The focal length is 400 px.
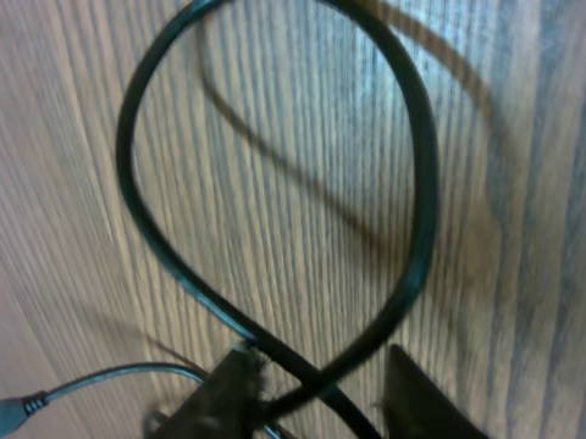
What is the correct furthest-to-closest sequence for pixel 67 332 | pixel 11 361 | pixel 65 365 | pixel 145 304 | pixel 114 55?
pixel 11 361
pixel 65 365
pixel 67 332
pixel 145 304
pixel 114 55

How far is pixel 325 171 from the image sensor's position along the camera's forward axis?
128mm

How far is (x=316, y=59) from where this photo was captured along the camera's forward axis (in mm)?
114

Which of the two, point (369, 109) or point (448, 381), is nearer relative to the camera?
point (369, 109)

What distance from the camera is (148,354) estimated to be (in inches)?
9.07

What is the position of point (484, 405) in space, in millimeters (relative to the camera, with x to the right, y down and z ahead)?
(68, 66, 134)

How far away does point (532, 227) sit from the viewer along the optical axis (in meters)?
0.103

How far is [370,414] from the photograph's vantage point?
163 millimetres

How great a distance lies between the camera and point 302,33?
11.3 cm

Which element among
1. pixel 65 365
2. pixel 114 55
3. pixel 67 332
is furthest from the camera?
pixel 65 365

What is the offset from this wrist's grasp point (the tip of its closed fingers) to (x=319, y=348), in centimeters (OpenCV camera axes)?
(0.3, 1.8, 6.7)

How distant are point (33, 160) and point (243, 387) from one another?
0.614 ft

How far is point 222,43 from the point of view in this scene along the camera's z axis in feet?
0.418

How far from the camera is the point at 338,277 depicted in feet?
0.468

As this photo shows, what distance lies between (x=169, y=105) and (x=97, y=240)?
95mm

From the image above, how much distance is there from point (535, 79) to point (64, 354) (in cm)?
31.6

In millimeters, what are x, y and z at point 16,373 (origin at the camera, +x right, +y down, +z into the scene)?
(-226, 127, 346)

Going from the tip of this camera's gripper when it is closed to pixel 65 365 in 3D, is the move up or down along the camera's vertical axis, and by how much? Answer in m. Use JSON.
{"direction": "down", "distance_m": 0.068}

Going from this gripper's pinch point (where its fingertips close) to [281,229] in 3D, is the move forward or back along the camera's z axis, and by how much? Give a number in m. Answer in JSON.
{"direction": "forward", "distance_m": 0.052}

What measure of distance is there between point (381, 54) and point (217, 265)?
0.352ft

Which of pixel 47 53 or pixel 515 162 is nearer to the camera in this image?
pixel 515 162

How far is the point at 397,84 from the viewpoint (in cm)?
10.6

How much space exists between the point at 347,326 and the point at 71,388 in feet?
0.794

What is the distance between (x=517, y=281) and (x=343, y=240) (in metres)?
0.055

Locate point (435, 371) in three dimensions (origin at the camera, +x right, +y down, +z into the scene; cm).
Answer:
(5.1, 5.5, 13.8)

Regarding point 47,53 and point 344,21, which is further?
point 47,53

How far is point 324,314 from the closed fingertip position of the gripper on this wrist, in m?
0.059
